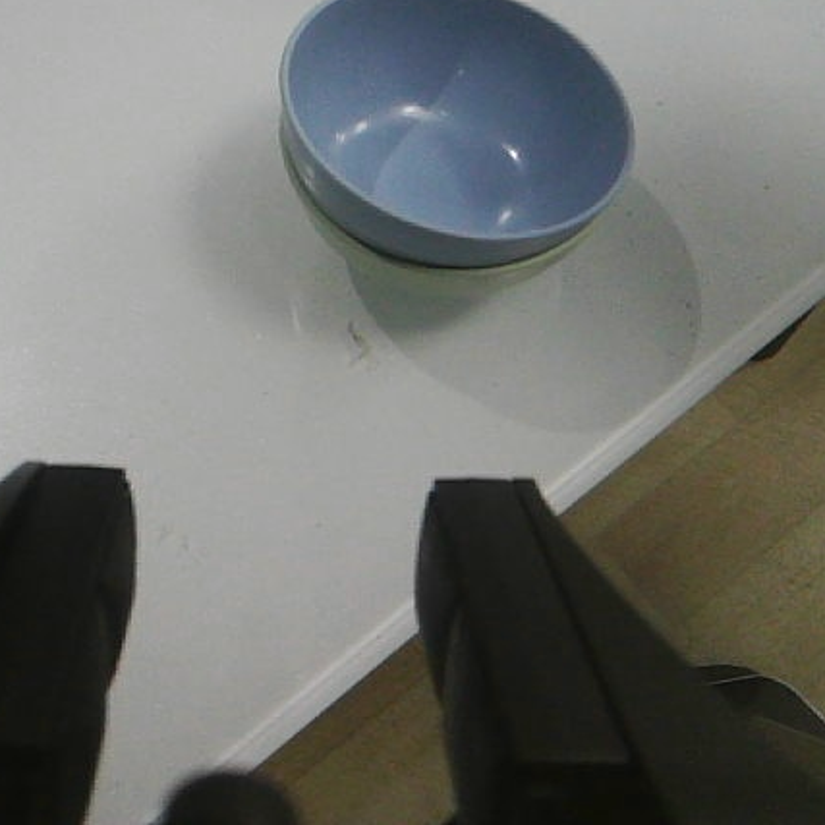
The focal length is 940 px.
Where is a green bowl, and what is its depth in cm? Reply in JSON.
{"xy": [516, 267], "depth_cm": 33.3}
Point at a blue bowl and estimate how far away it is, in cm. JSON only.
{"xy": [458, 116], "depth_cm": 41.0}
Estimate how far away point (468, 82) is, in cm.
40.7
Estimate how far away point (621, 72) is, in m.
0.450
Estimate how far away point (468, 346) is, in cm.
38.4
